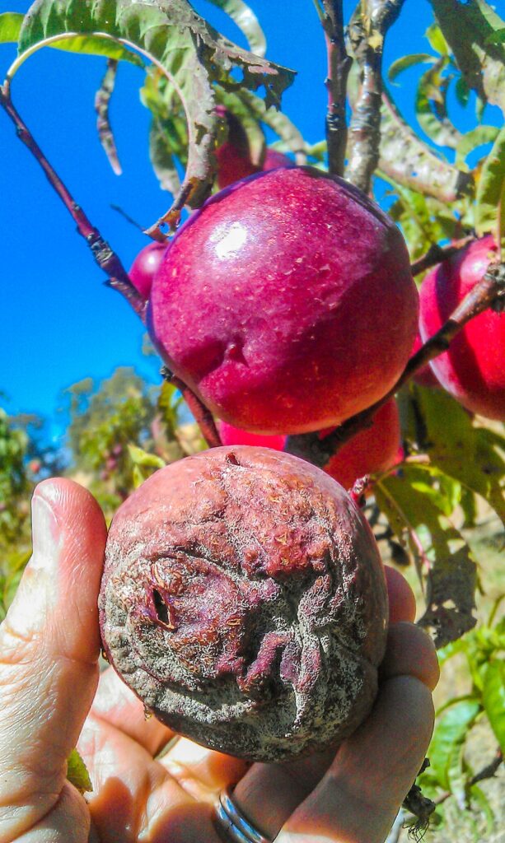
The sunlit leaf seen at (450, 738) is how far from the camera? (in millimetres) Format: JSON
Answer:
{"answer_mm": 367}
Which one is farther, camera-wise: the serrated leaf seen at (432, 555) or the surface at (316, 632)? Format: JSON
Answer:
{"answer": "serrated leaf seen at (432, 555)"}
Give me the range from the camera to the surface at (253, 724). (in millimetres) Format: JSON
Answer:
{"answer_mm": 182}
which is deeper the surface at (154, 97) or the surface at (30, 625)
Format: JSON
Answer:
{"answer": "surface at (154, 97)"}
